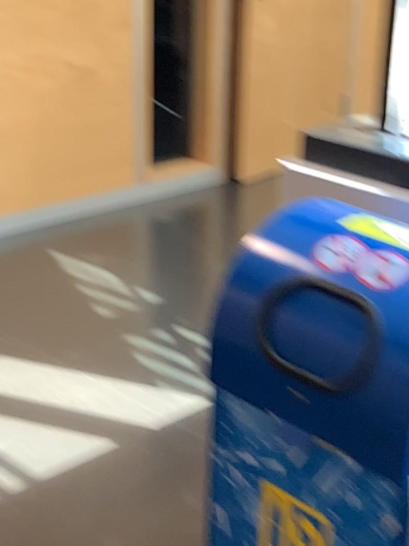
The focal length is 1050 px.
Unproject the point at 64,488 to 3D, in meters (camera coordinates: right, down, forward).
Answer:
(-0.36, 0.56, 2.79)

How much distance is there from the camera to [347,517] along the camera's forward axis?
1356 mm

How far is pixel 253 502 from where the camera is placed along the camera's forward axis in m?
1.50

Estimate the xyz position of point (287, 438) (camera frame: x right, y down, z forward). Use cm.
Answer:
(11, 22, 141)

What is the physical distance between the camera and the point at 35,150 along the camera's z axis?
4654 mm

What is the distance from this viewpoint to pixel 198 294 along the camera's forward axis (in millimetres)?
4065

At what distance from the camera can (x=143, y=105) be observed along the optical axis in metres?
4.98

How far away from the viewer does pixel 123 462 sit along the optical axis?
2897 millimetres

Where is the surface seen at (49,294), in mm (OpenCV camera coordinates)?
(-576, 81, 4003)

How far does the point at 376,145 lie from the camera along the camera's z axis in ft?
5.76

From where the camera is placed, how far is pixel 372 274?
4.45 ft

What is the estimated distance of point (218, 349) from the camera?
1.46 meters
